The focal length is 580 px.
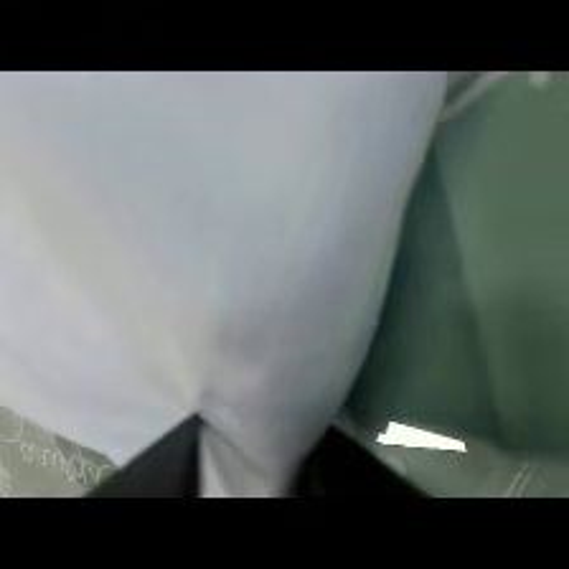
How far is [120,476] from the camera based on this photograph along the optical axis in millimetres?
143

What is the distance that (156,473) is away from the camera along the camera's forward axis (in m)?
0.14
